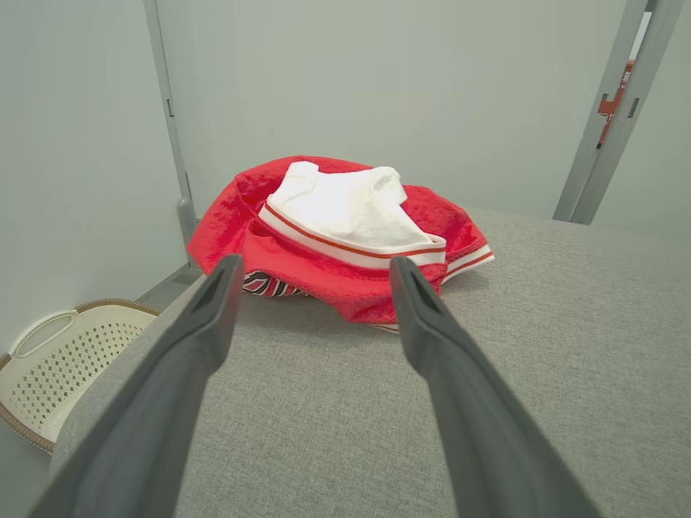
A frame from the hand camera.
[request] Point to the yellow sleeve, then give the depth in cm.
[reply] No yellow sleeve visible.
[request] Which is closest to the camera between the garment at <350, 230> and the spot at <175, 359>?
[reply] spot at <175, 359>
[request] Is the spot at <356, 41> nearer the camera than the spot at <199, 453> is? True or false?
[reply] False.
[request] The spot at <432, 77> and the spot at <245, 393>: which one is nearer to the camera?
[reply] spot at <245, 393>
